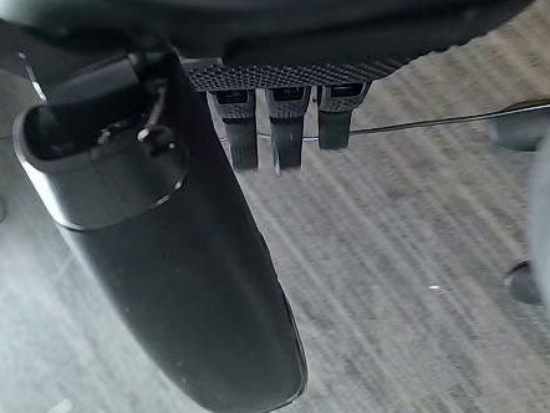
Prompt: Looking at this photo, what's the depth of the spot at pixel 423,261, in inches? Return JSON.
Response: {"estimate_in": 27}

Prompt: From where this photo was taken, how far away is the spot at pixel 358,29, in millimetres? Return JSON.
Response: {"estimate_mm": 64}

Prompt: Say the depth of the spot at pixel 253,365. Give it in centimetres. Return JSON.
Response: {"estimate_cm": 10}

